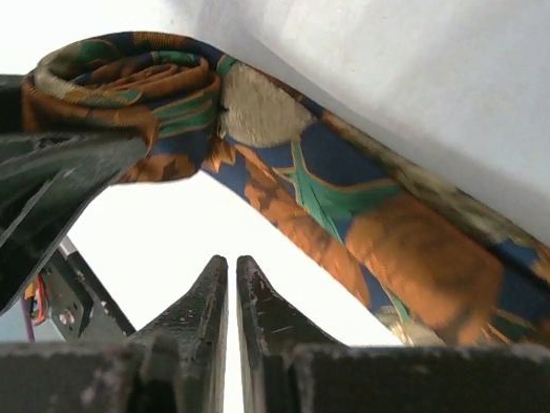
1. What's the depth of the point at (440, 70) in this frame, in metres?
The camera is 0.132 m from the point at (440, 70).
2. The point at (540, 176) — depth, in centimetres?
I'd say 12.6 cm.
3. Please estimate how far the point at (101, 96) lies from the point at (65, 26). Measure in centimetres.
I get 15.0 cm.
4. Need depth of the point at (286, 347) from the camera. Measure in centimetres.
I'd say 7.5 cm.
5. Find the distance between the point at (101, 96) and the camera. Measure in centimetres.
About 13.0 cm.
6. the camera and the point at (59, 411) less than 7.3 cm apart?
yes
